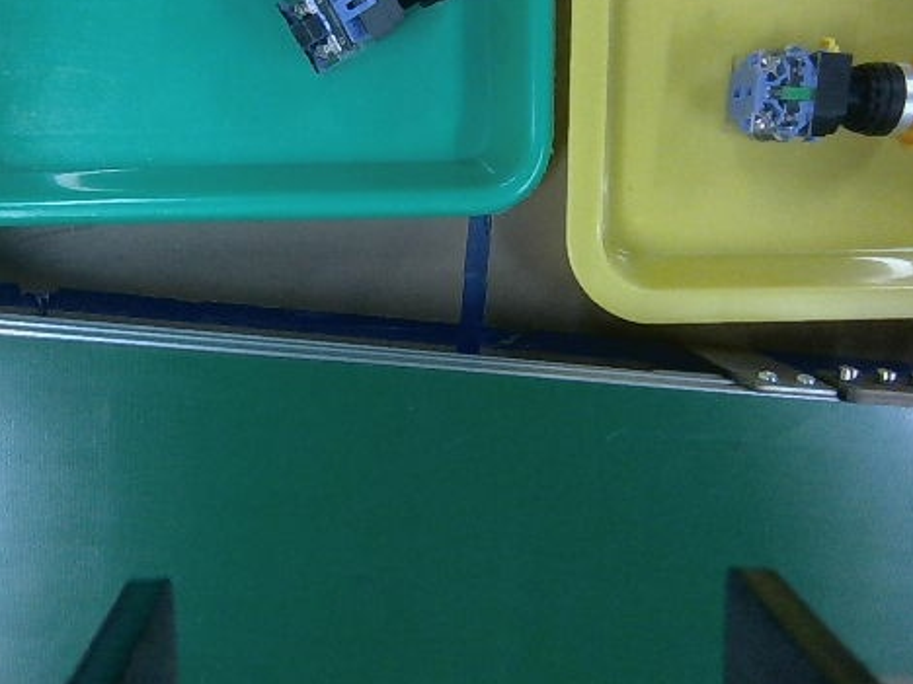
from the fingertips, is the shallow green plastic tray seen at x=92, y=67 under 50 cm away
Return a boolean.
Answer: true
